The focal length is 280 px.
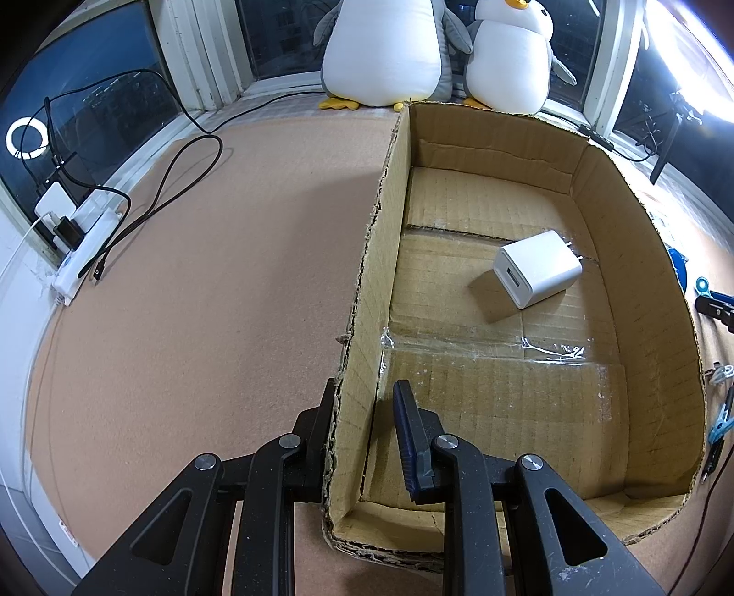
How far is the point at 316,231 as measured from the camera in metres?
0.191

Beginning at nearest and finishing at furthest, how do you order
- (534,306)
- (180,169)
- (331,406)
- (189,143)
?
1. (331,406)
2. (534,306)
3. (189,143)
4. (180,169)

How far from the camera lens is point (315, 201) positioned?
0.207m

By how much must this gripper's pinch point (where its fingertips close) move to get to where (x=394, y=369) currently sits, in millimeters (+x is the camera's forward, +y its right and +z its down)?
(7, 13, -7)

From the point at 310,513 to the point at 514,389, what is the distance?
119 mm

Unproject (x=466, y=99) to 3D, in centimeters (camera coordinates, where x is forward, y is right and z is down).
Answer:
(30.7, 14.2, -31.2)

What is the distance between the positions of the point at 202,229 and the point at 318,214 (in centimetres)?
10.5

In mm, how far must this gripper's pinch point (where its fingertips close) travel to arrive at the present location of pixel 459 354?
49

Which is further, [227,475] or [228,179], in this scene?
[228,179]

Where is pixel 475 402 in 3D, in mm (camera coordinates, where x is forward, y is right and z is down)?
(126, 52, 44)

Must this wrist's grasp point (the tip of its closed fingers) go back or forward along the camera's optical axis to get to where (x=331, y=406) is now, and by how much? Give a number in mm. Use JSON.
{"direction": "back", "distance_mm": 40}

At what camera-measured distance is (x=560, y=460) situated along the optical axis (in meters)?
0.105

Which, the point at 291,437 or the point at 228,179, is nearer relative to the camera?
the point at 291,437

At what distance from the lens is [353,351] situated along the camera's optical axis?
0.085m

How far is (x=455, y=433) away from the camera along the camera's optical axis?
0.120 m

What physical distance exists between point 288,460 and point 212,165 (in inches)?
12.39

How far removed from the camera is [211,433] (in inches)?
5.07

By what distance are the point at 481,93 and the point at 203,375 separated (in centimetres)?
44.0

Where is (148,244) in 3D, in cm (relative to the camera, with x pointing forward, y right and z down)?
(20.6, -21.3, -6.6)

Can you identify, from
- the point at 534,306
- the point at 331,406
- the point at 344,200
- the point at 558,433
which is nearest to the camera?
the point at 331,406

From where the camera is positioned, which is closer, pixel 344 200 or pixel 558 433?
pixel 558 433

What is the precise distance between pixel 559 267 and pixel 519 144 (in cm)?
12.2

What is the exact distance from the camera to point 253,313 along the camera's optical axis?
0.163 meters

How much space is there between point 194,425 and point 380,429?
107 mm

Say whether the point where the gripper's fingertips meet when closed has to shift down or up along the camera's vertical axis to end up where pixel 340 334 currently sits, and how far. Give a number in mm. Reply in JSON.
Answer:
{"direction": "up", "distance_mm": 23}

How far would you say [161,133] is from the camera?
0.321 m

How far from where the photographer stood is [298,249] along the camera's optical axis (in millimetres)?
184
